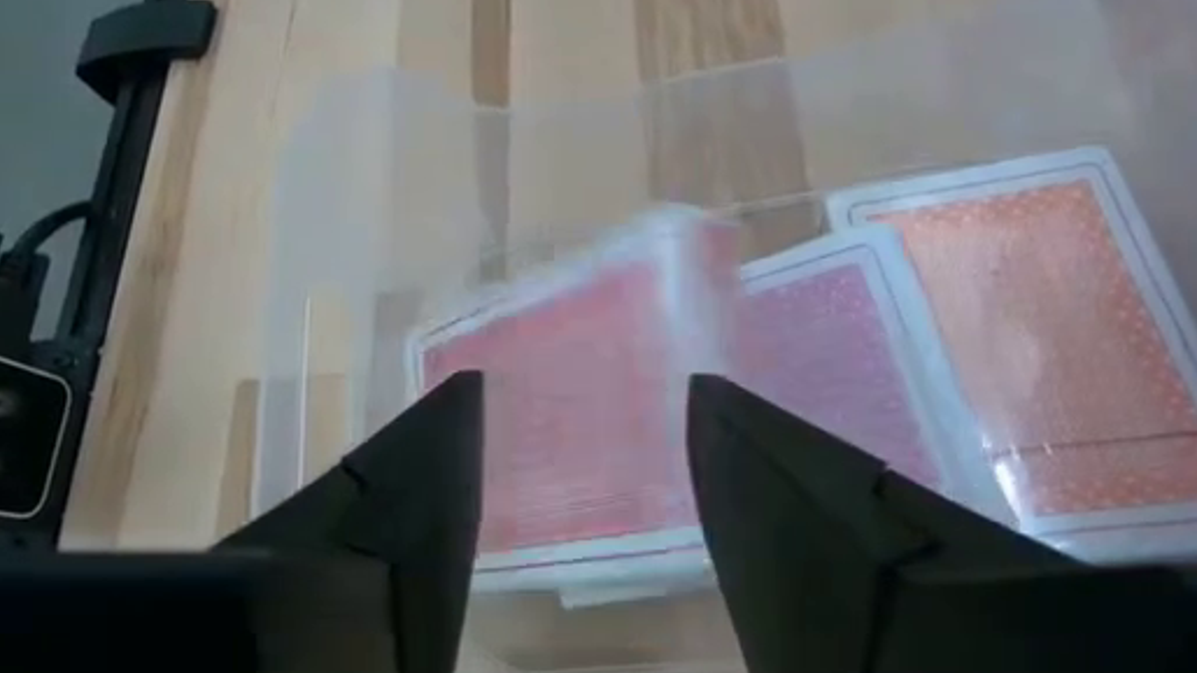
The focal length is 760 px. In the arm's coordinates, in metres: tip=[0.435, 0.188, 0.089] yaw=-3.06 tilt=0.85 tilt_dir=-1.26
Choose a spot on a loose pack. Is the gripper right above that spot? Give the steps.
Loose pack: pixel (574, 399)
Spot straight below the gripper: (631, 471)
Gap right in the image: about -0.012 m
Gap up in the image: about 0.016 m
Image right, in the arm's axes = (cos(yaw), sin(yaw)) = (cos(-3.06), sin(-3.06)) = (-0.997, -0.082)
Image up, in the arm's axes = (-sin(yaw), cos(yaw)) = (0.082, -0.997)
Move = gap right * image right + gap up * image up = -0.012 * (-0.997, -0.082) + 0.016 * (0.082, -0.997) = (0.013, -0.015) m
New position = tip + move = (0.435, 0.188) + (0.013, -0.015) = (0.448, 0.173) m
Length of the move = sqrt(0.013^2 + (-0.015)^2) = 0.01985 m
Lined up (within 0.02 m)? 0.01985 < 0.02, so yes
